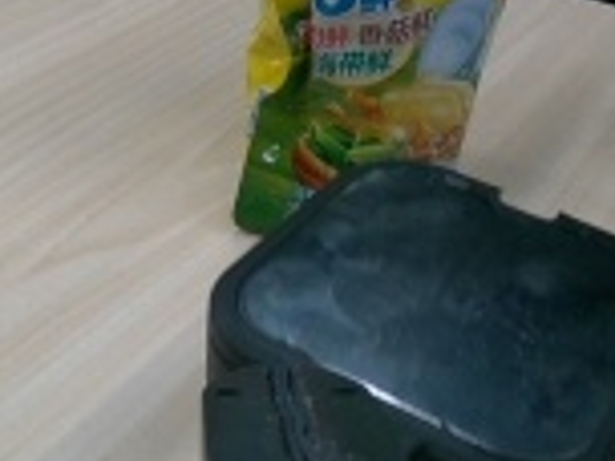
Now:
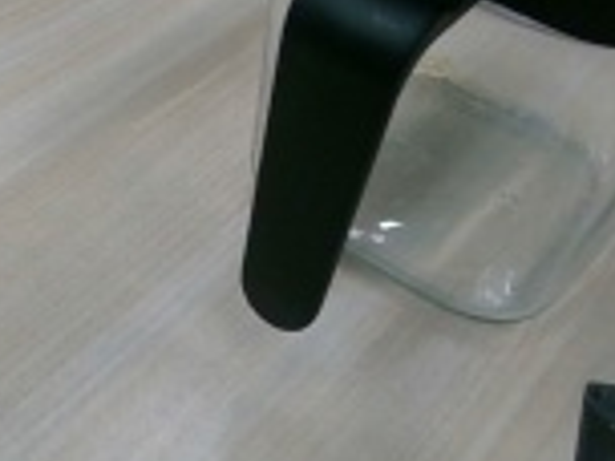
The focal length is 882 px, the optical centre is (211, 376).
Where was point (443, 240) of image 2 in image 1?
out of view
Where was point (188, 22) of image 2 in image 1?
[134, 387]
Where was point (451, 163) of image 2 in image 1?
out of view
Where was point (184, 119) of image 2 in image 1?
out of view
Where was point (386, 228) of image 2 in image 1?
out of view
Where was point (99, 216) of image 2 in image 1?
out of view
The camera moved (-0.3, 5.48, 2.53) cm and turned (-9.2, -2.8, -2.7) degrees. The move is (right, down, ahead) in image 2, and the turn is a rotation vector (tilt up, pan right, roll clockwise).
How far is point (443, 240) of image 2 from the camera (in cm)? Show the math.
Match in image 1: out of view, so can't triangulate
Estimated depth ≈ 18.6 cm
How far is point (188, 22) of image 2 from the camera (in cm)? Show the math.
Match in image 1: (134, 387)
Lens distortion: small
Without the rotation = (134, 387) rotated by (9.2, 2.8, 2.7) degrees = (180, 242)
Parallax in y = 242 − 22 = 220 px
Pixels from centre = 242 − 376 = -134 px
Depth = (focal length × move down − pixels from centre × move ahead) / parallax = (882 × 5.48 − (-134) × 2.53) / 220 = (4833.36 − (-339.02)) / 220 = 5172.38 / 220 = 23.5 cm
